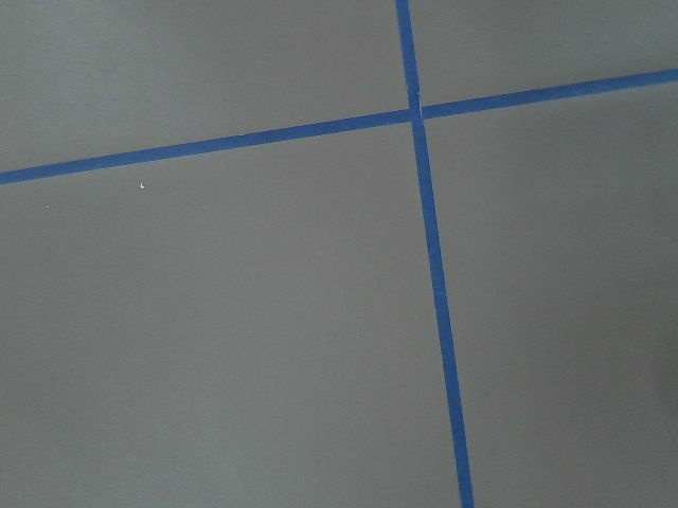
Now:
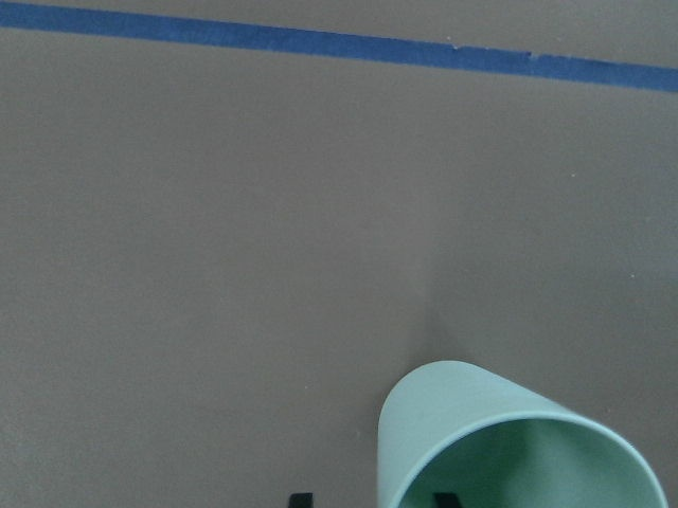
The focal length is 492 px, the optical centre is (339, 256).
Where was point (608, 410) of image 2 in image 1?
out of view
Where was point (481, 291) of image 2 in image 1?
out of view
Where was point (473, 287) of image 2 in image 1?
out of view
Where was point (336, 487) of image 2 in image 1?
out of view
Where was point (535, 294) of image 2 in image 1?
out of view
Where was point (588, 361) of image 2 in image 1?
out of view
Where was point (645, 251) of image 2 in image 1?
out of view
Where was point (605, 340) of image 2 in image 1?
out of view
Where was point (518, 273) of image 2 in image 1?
out of view
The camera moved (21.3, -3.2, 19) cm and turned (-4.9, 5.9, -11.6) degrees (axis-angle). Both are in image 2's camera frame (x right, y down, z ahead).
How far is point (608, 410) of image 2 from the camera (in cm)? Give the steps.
In image 1: out of view, so can't triangulate
Estimated depth ≈ 20.9 cm
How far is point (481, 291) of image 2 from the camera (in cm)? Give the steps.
In image 1: out of view, so can't triangulate
Estimated depth ≈ 20.3 cm
